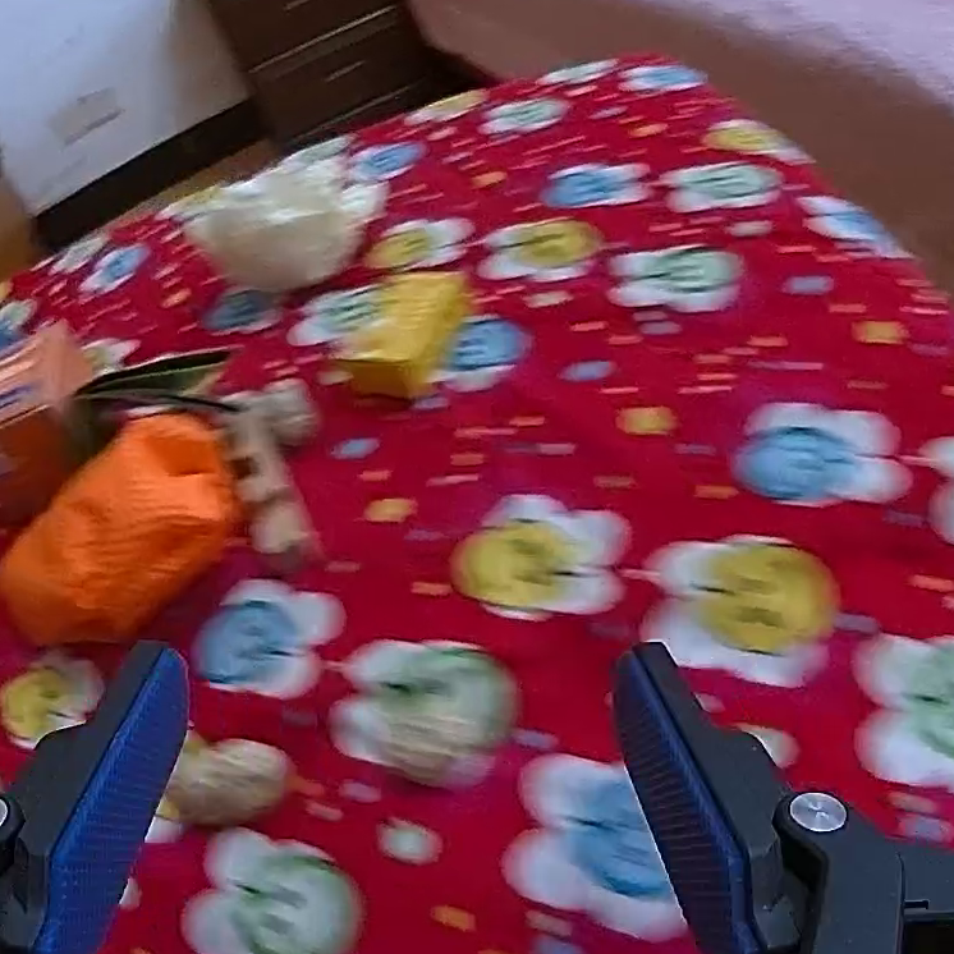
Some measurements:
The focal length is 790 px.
Query: Please estimate the real-world length of the small yellow box at (399, 351), taking its longest visible dimension. Give it in meters.
Result: ~0.045 m.
Query: How about the small yellow box at (399, 351), does it exceed 0.01 m across? Return a boolean.
Result: True
Query: Identify whichever of the small yellow box at (399, 351) and the cloth at (712, 425) lies farther from the camera.
Result: The small yellow box.
